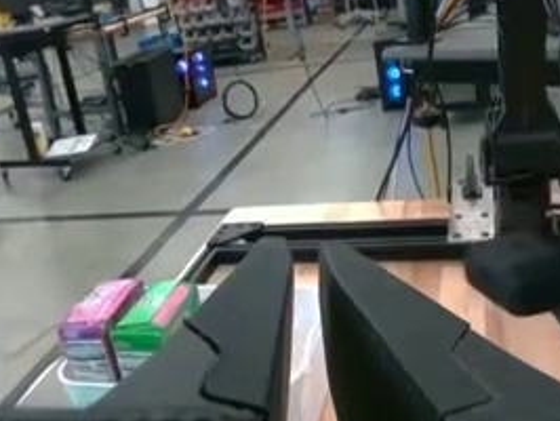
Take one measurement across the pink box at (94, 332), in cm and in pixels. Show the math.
Physical span ≈ 7.1 cm
Endpoints: (82, 379), (107, 283)
Span in pixels = √((107 − 82)² + (379 − 283)²) = 99 px
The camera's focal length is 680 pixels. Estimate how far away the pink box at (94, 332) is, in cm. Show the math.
Distance from the camera = focal length × physical span ÷ span in pixels = 680 × 7.1 ÷ 99 = 48.8 cm
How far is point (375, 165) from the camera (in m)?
2.752
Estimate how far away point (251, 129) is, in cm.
352.3
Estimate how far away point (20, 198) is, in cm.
332.7
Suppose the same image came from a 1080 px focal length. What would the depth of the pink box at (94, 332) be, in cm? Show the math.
Distance from the camera = focal length × physical span ÷ span in pixels = 1080 × 7.1 ÷ 99 = 77.5 cm
